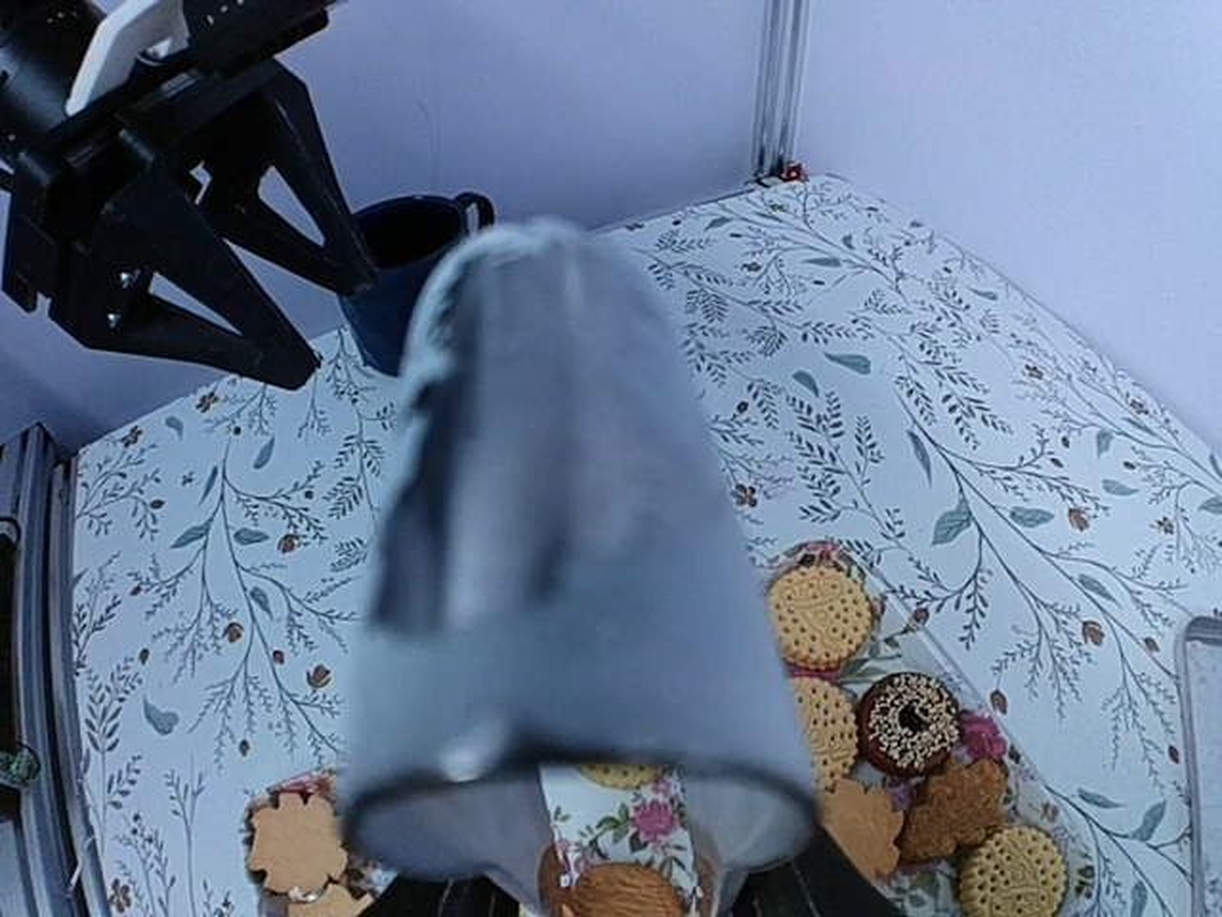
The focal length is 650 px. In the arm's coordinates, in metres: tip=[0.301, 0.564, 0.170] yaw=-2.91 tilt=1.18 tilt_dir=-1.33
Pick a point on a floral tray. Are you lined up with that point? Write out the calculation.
Floral tray: pixel (898, 648)
Going straight down, the gripper lands at: (635, 873)
Offset right in the image ≈ 0.119 m
Offset up in the image ≈ 0.087 m
Image right, in the arm's axes = (cos(yaw), sin(yaw)) = (cos(-2.91), sin(-2.91)) = (-0.973, -0.230)
Image up, in the arm's axes = (-sin(yaw), cos(yaw)) = (0.230, -0.973)
Move = offset right × image right + offset up × image up = 0.119 × (-0.973, -0.230) + 0.087 × (0.230, -0.973) = (-0.096, -0.112) m
Target = tip + move = (0.301, 0.564) + (-0.096, -0.112) = (0.205, 0.452) m
Distance to move = √((-0.096)² + (-0.112)²) = 0.148 m
Lined up (within 0.02 m)? 0.148 ≥ 0.02, so no
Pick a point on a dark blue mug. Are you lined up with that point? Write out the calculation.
Dark blue mug: pixel (409, 230)
Going straight down, the gripper lands at: (635, 873)
Offset right in the image ≈ -0.131 m
Offset up in the image ≈ 0.342 m
Image right, in the arm's axes = (cos(yaw), sin(yaw)) = (cos(-2.91), sin(-2.91)) = (-0.973, -0.230)
Image up, in the arm's axes = (-sin(yaw), cos(yaw)) = (0.230, -0.973)
Move = offset right × image right + offset up × image up = -0.131 × (-0.973, -0.230) + 0.342 × (0.230, -0.973) = (0.206, -0.303) m
Target = tip + move = (0.301, 0.564) + (0.206, -0.303) = (0.507, 0.261) m
Distance to move = √(0.206² + (-0.303)²) = 0.366 m
Lined up (within 0.02 m)? 0.366 ≥ 0.02, so no
